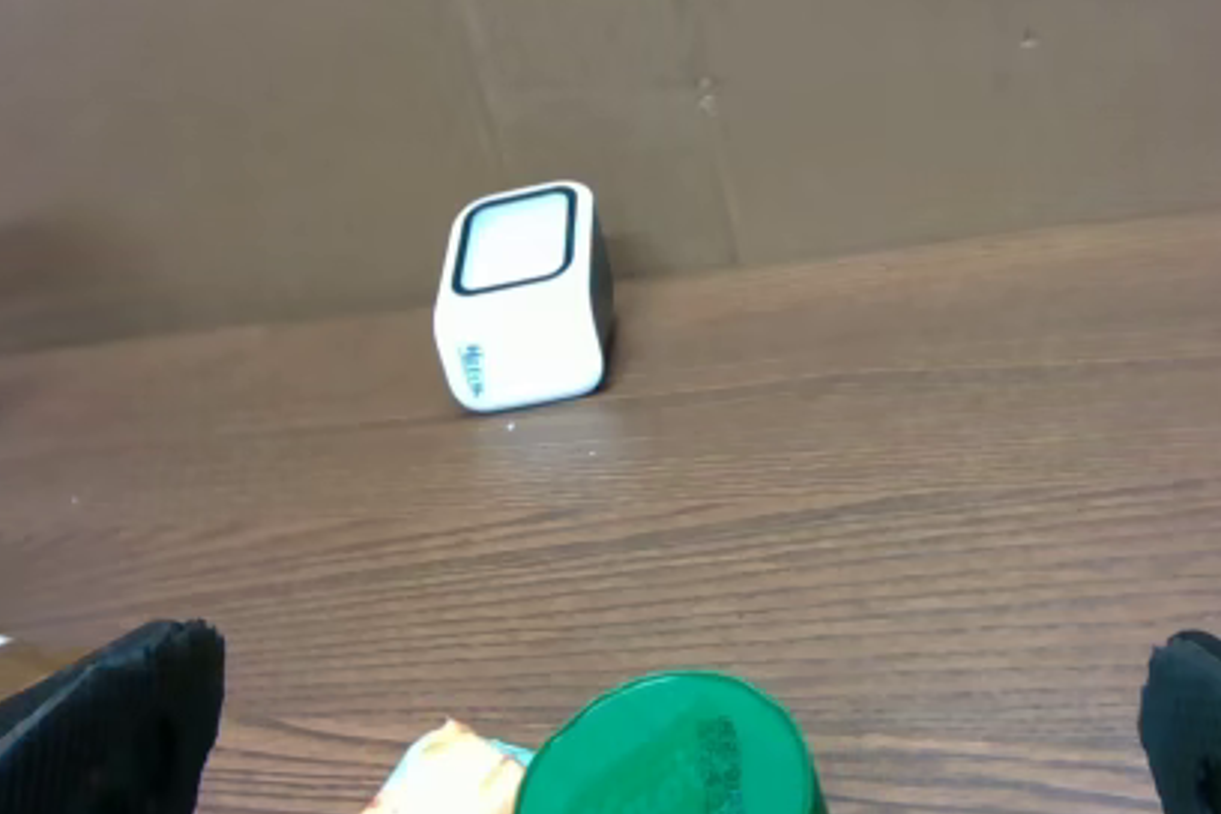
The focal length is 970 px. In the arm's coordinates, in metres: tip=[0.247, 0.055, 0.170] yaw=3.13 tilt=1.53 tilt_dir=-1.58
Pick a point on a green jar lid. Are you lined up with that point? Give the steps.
Green jar lid: at (671, 776)
Where the gripper would land, going straight down: below the image
Gap right in the image ~ -0.027 m
Gap up in the image ~ 0.071 m
Image right, in the arm's axes = (cos(yaw), sin(yaw)) = (cos(3.13), sin(3.13)) = (-1.000, 0.012)
Image up, in the arm's axes = (-sin(yaw), cos(yaw)) = (-0.012, -1.000)
Move = gap right * image right + gap up * image up = -0.027 * (-1.000, 0.012) + 0.071 * (-0.012, -1.000) = (0.026, -0.071) m
Goal = tip + move = (0.247, 0.055) + (0.026, -0.071) = (0.273, -0.016) m
Distance to move = sqrt(0.026**2 + (-0.071)**2) = 0.076 m
Lined up (within 0.02 m)? 0.076 >= 0.02, so no
